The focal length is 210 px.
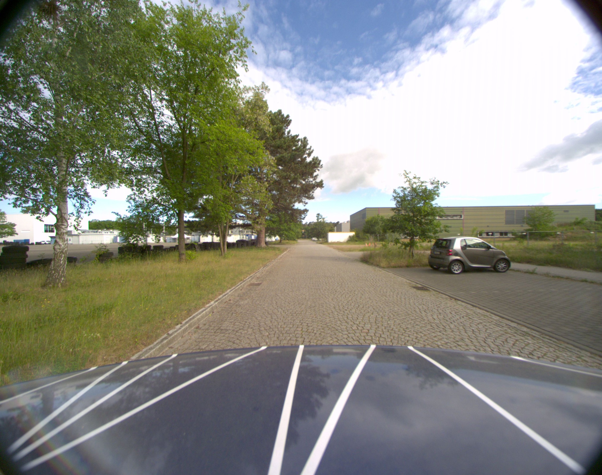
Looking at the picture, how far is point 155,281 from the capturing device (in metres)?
6.83

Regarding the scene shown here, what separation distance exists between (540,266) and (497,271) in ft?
11.5

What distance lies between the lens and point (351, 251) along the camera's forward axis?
24091mm

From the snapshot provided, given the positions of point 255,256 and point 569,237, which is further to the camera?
point 569,237

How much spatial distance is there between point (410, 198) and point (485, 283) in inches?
264

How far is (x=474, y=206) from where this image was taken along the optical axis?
63164 millimetres

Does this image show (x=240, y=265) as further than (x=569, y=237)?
No

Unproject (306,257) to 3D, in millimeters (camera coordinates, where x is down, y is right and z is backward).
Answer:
(1455, 391, -17960)

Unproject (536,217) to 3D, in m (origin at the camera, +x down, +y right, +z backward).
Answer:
(-4.96, 51.97, -46.97)

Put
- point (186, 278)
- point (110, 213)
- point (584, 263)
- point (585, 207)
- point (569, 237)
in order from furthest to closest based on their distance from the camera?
point (585, 207) → point (569, 237) → point (110, 213) → point (584, 263) → point (186, 278)

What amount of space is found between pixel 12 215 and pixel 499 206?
8819cm

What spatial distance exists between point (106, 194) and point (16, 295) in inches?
235

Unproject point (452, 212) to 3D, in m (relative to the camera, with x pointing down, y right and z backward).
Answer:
(-8.30, 44.90, -63.25)

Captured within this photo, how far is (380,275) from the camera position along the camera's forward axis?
9801mm

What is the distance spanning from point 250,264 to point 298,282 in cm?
443

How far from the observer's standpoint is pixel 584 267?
8674mm

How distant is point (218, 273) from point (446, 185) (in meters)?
12.6

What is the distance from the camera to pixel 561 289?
6471 millimetres

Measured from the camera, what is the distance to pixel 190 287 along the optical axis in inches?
242

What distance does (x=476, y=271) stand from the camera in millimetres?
8687

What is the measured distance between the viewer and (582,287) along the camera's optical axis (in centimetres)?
664

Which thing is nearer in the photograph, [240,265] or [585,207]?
[240,265]

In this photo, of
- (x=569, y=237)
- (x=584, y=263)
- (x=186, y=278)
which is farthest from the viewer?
(x=569, y=237)
